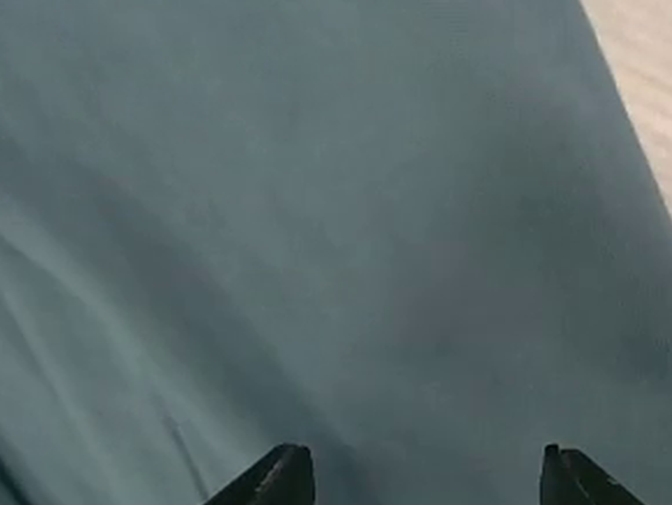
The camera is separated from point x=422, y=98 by 16 cm.
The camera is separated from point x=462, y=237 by 17 cm.
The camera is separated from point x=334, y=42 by 16 cm.
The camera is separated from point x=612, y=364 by 17 cm.
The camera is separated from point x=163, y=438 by 18 cm.
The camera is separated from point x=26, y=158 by 17 cm.
